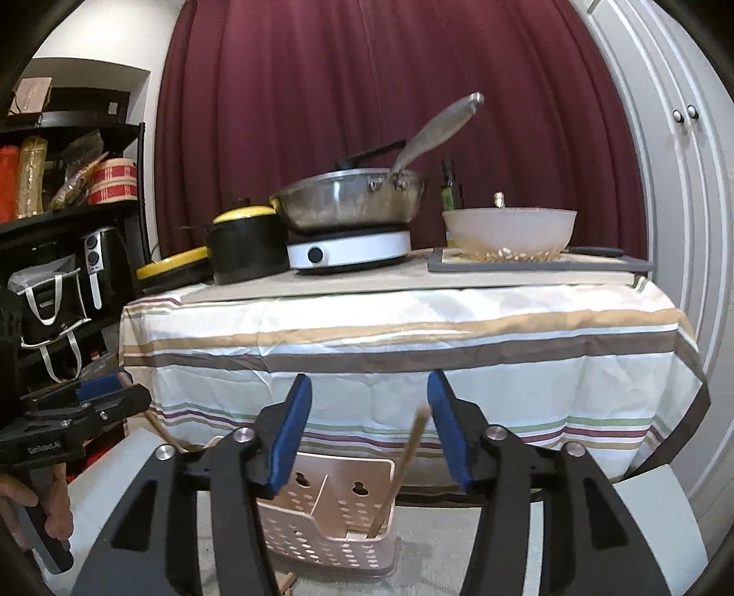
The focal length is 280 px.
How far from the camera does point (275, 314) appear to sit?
0.416 meters

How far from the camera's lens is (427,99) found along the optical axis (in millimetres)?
654

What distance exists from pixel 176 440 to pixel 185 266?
0.448 metres

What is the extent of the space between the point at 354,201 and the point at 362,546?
1.450 feet

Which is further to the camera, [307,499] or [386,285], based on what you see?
[386,285]

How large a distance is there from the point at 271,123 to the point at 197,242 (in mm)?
547

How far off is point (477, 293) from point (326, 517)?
316 millimetres

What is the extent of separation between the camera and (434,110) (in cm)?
66.4

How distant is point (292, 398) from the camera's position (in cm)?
10.6

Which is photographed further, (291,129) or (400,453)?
(291,129)

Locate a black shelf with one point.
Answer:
(69, 239)

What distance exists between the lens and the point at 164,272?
58.7cm

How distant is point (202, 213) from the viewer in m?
0.926

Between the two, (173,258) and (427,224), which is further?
(427,224)

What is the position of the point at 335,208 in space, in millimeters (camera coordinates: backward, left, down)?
(-428, 55, -163)

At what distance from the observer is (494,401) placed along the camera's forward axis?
1.045ft

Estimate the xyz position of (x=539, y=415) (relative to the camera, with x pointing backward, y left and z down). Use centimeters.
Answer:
(-30.8, -22.8, 14.2)

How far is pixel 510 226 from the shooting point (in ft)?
1.082
